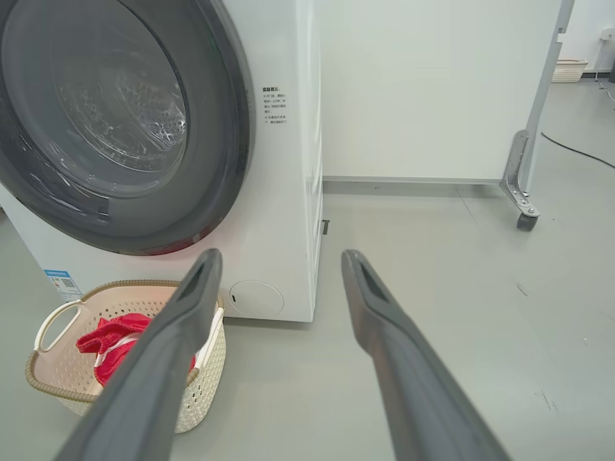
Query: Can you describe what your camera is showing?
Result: Your gripper's two fingers point toward a white front-loading washing machine with a basket holding red fabric in front of it, beside a white panel on a grey floor.
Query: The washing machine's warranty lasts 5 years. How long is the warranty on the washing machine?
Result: The washing machine's warranty lasts 5 years.
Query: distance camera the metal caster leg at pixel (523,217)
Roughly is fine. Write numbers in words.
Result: eighty-eight centimetres
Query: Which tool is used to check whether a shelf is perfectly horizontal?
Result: A spirit level
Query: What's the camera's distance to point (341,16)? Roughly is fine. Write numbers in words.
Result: seventy-eight centimetres
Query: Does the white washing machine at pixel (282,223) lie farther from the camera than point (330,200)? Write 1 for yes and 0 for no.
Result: 0
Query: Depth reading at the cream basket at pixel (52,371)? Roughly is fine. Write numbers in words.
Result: forty-three centimetres
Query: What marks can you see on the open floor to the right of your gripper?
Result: The floor has a few short, dark scuff marks on it.
